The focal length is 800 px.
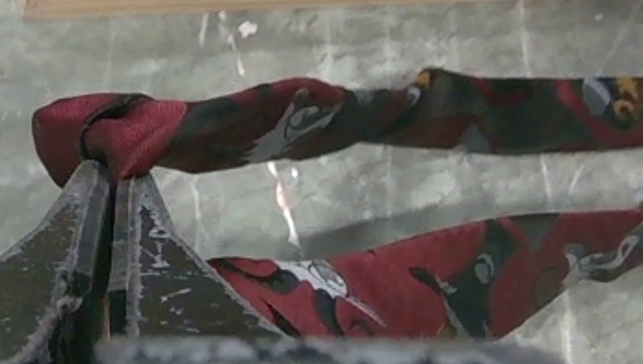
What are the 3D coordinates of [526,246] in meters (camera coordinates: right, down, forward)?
(0.075, 0.023, 0.332)

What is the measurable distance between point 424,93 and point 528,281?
79 mm

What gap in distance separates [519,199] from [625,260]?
0.049m

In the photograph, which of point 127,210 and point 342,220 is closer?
point 127,210

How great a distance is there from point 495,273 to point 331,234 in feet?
0.208

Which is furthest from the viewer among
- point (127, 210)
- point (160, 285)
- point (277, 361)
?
point (127, 210)

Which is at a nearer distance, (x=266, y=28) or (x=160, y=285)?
(x=160, y=285)

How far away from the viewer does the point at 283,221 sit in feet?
0.949

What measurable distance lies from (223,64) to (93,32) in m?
0.052

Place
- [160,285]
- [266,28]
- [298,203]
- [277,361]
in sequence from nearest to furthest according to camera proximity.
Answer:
[277,361] < [160,285] < [298,203] < [266,28]

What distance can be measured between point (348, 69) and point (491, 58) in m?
0.079

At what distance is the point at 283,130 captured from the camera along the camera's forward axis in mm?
288

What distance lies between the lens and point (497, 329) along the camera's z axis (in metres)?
0.305

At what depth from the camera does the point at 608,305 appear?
1.158 feet

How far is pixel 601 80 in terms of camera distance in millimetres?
392

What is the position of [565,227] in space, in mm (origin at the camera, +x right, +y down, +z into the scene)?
(91, 16, 338)

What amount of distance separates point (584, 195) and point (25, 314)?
0.324 m

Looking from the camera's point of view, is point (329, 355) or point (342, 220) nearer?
point (329, 355)

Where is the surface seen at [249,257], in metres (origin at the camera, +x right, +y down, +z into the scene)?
(-0.025, 0.025, 0.277)

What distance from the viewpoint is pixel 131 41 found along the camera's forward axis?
0.929 ft

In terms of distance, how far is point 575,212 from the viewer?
346 mm

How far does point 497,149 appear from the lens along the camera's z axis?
0.355 m

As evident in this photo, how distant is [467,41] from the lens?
37.3cm
